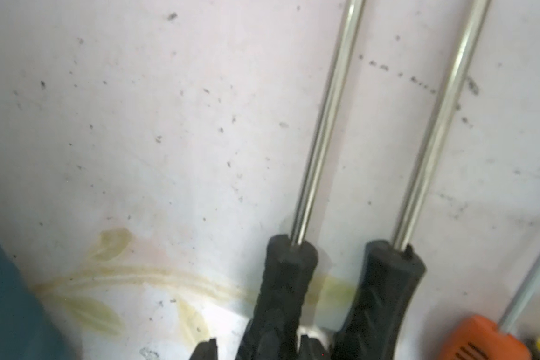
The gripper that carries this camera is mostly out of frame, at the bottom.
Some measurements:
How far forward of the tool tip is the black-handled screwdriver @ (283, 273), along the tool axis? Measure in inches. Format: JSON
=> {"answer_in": 0.3}
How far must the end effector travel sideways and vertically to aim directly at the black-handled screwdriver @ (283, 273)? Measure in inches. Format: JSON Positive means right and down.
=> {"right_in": 0.3, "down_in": -0.9}
